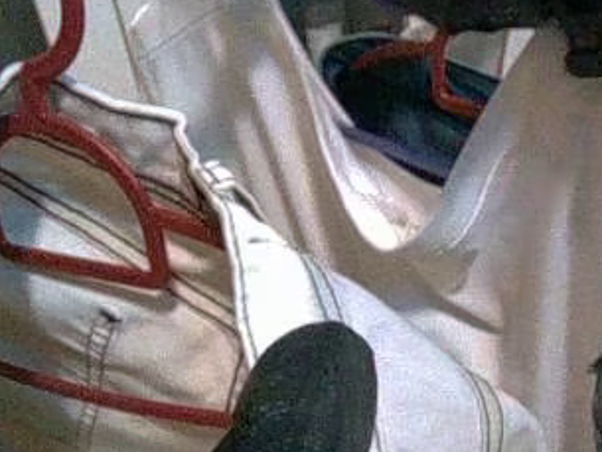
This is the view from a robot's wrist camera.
Depth to point (220, 72), please. [m] Just the number.
Answer: 0.371
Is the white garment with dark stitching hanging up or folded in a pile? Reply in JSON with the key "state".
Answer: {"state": "hanging"}
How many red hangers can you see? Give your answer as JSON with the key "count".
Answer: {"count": 2}
Distance of point (441, 229) relative to point (166, 279)? [m] Just the number.
Answer: 0.104
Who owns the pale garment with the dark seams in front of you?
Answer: I can't tell who owns it from a photo.
Is the white stitched jacket located at (168, 348) located more distant from the camera compared to point (281, 368)?
Answer: Yes
depth from camera for point (441, 229)
[m] Just the number.
Answer: 0.311
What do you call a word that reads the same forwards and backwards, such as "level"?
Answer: A word that reads the same in both directions is called a palindrome.
